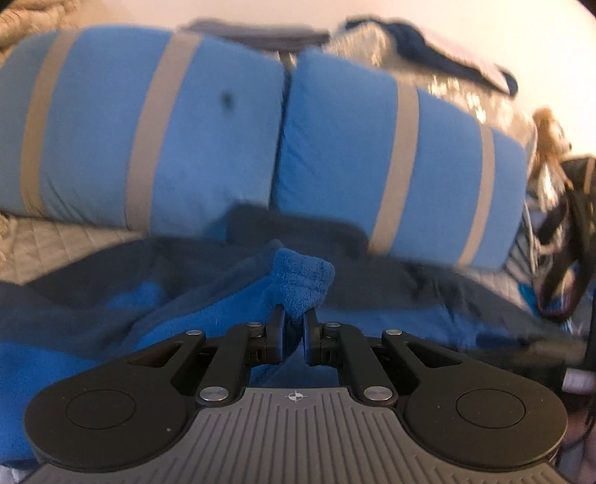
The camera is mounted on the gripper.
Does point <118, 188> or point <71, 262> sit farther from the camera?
point <118, 188>
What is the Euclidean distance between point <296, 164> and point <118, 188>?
25.8 cm
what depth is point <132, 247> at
31.5 cm
